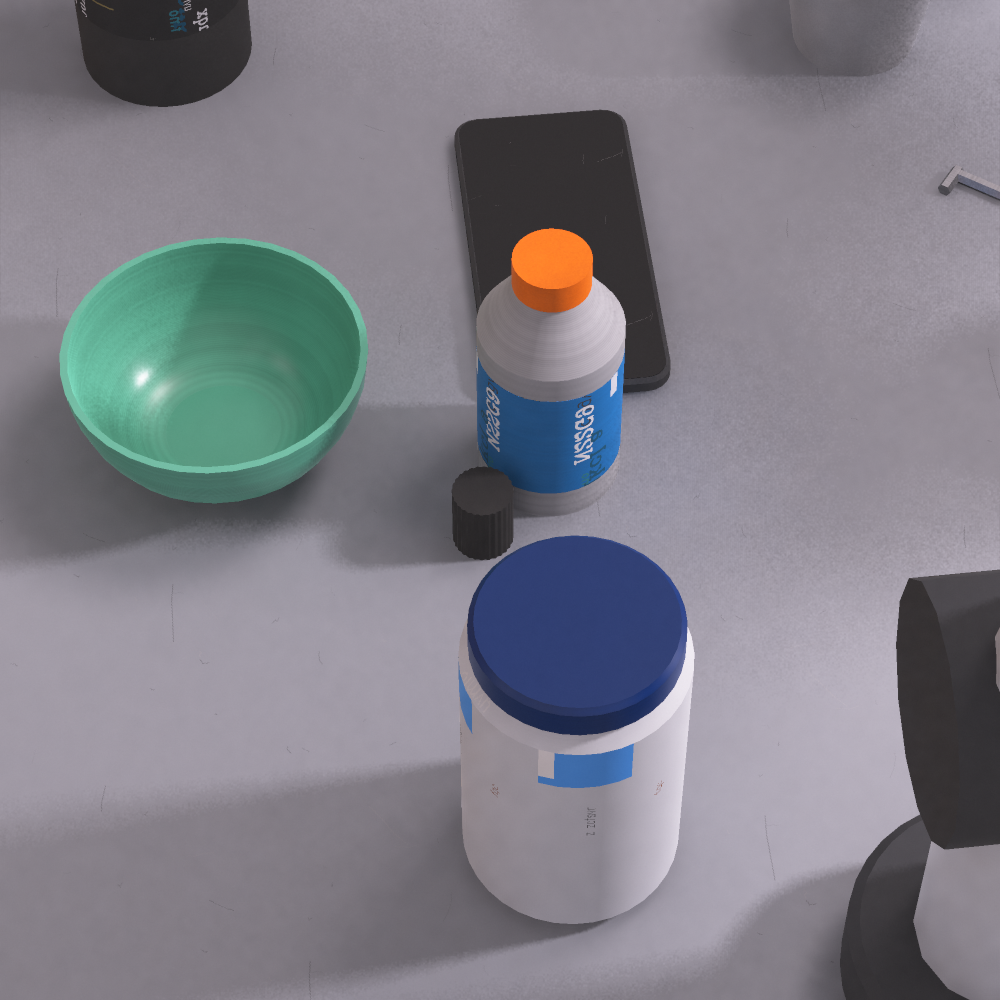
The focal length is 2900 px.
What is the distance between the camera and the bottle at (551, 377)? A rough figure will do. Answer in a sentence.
Relative to the camera, the bottle at (551, 377) sits at a depth of 108 cm.
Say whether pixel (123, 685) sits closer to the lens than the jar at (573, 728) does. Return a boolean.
False
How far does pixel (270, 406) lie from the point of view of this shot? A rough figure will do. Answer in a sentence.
In this image, the depth of pixel (270, 406) is roughly 118 cm.
